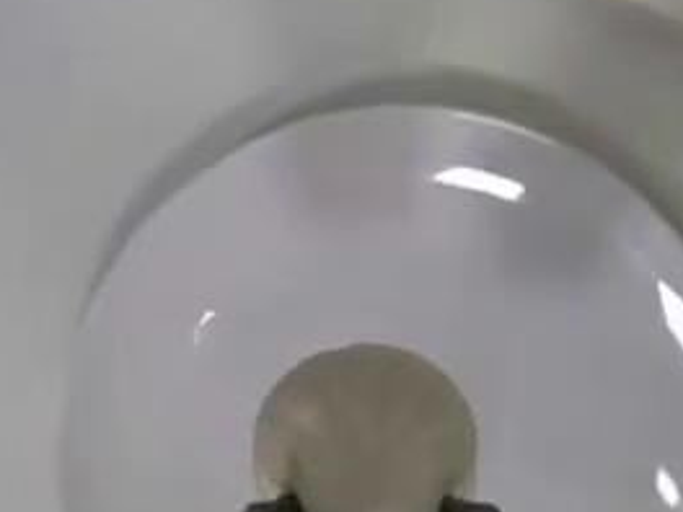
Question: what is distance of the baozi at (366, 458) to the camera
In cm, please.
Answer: It's roughly 22.9 centimetres from the lens.

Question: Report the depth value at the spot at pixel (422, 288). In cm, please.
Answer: 38.8 centimetres.

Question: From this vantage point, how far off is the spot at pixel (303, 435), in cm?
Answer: Around 23.2 centimetres.

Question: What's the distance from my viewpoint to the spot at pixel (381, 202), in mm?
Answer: 382 millimetres or so.

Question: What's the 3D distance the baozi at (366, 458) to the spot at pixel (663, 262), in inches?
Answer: Roughly 8.1 inches in a straight line.

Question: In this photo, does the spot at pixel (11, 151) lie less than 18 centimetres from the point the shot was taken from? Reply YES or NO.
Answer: NO.

